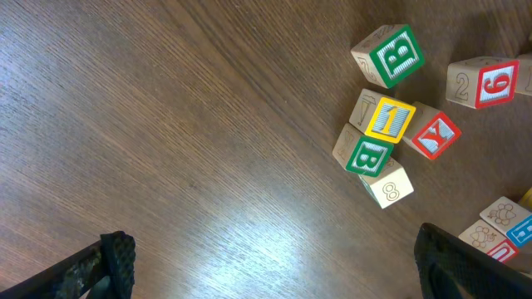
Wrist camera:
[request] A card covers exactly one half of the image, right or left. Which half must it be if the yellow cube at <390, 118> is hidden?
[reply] Right.
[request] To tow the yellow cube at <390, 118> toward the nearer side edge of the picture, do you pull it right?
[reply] Yes.
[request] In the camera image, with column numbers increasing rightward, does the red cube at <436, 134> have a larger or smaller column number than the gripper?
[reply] Larger.
